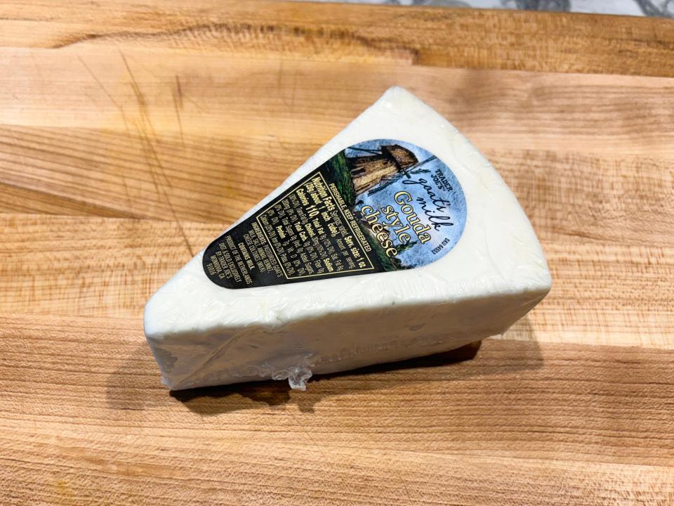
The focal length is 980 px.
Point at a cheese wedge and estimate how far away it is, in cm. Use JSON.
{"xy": [355, 261], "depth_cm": 31.0}
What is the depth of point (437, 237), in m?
0.32
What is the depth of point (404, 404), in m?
0.33
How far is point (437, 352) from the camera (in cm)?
33.8
